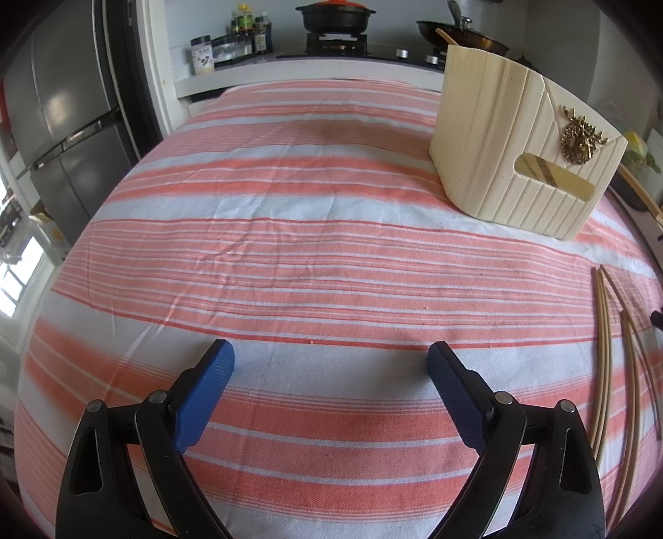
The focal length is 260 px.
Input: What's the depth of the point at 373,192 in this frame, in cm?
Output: Roughly 18.2 cm.
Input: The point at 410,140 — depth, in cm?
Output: That's 24.6 cm.
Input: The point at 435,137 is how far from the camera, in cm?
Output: Approximately 21.1 cm.
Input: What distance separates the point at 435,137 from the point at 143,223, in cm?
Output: approx 27.6 cm
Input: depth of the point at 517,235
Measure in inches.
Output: About 6.4 in from the camera.
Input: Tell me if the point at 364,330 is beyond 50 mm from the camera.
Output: Yes.
